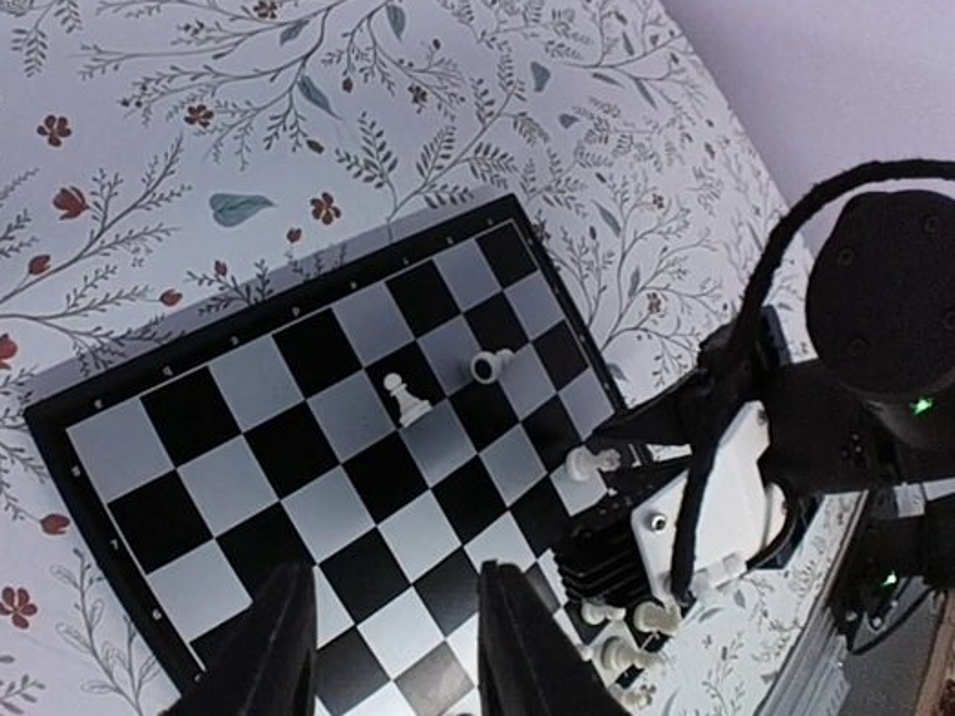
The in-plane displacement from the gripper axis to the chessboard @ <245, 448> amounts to 62 mm left and 81 mm down.
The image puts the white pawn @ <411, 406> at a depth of 271 mm.
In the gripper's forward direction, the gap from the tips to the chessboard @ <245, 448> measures 126 mm.
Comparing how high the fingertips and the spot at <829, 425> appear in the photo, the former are lower.
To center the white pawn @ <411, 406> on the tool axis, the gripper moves 6 mm right and 82 mm down.
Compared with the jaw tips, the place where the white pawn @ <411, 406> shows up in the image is higher.
